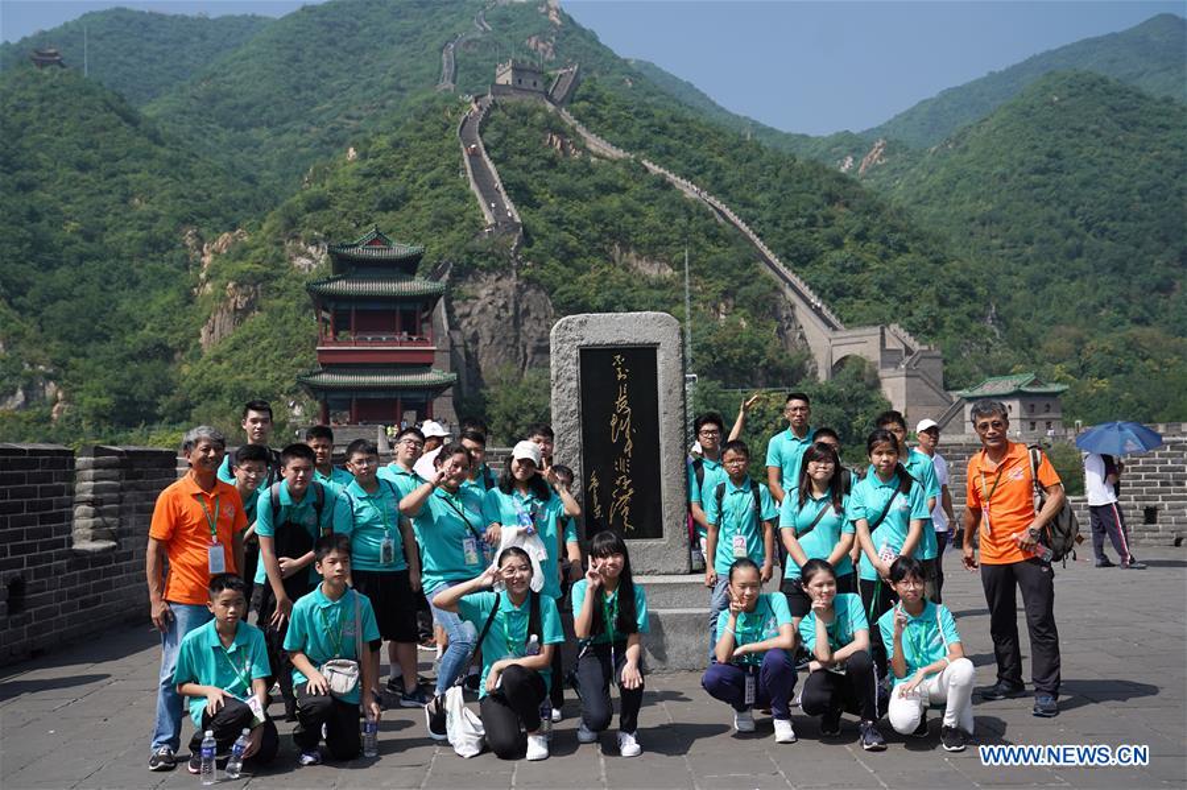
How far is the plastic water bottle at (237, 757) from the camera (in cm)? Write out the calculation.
Edges: (244, 728), (232, 779)
True span ≈ 20.9 cm
Span in pixels = √((244 − 232)² + (779 − 728)²) = 52 px
Focal length ≈ 1100 px
Depth = focal length × true span ÷ span in pixels = 1100 × 20.9 ÷ 52 = 442.1 cm
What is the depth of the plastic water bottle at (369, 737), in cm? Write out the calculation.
Edges: (369, 717), (369, 757)
True span ≈ 17.2 cm
Span in pixels = 757 − 717 = 40 px
Depth = focal length × true span ÷ span in pixels = 1100 × 17.2 ÷ 40 = 473.0 cm
